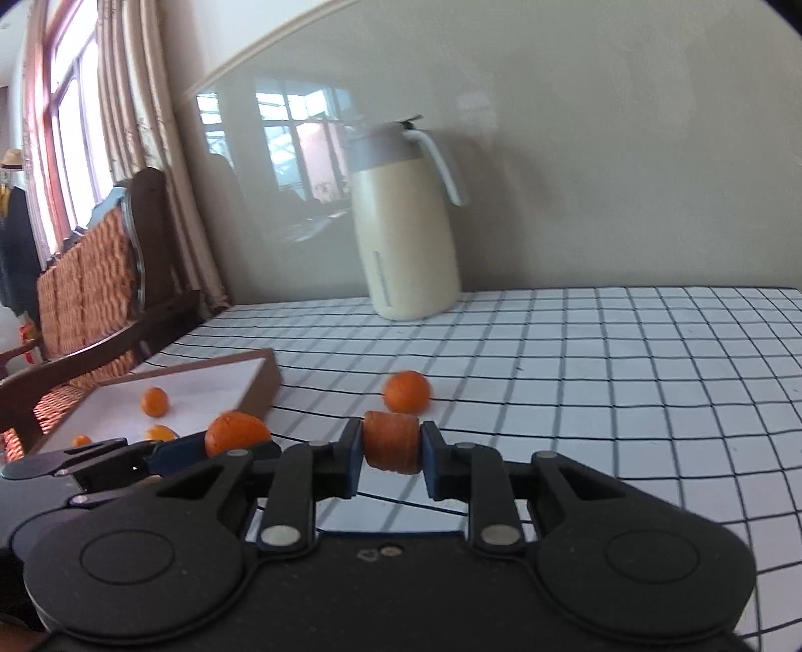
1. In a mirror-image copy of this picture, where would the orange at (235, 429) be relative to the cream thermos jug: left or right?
right
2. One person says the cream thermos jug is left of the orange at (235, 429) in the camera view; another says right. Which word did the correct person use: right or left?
right
